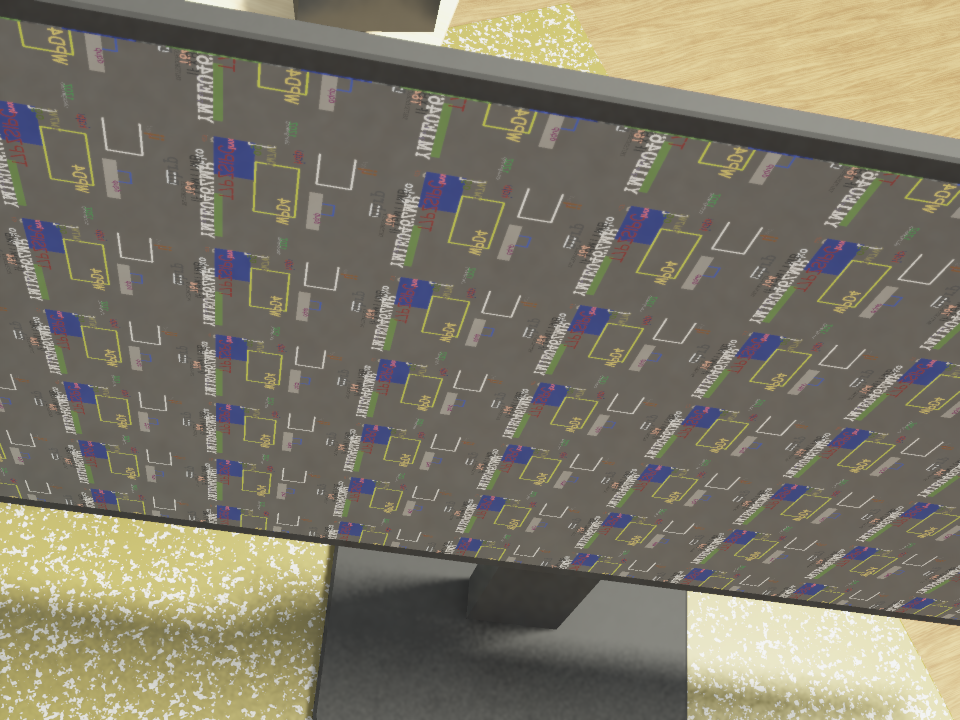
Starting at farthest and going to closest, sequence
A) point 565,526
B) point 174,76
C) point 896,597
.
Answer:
1. point 896,597
2. point 565,526
3. point 174,76

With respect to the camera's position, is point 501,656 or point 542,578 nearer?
point 542,578

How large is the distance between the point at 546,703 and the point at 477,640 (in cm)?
5.4

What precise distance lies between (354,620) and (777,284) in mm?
437

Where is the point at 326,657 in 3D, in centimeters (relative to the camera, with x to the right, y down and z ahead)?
(-8.8, 17.1, 73.9)

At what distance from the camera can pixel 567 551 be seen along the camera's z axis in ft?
2.015

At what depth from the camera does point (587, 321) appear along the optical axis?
415 millimetres

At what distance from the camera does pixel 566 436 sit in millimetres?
496

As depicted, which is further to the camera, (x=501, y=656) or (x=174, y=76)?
(x=501, y=656)

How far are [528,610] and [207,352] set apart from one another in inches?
13.54

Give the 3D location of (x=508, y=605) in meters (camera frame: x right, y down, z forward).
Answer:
(0.016, 0.140, 0.734)

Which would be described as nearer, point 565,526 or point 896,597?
point 565,526

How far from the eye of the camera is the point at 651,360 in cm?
43.5

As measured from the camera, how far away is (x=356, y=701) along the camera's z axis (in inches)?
28.78

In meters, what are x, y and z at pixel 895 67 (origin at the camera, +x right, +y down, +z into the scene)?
(0.692, -0.487, 2.142)

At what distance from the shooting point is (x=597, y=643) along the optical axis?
771 millimetres

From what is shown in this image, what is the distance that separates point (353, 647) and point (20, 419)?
0.288 metres

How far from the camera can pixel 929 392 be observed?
0.441 m

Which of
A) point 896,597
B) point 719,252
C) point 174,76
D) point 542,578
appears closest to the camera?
point 174,76

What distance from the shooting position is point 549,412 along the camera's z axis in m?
0.478

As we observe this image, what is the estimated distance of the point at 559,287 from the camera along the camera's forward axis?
1.303ft

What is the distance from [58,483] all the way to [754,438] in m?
0.312

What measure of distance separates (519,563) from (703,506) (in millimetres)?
122
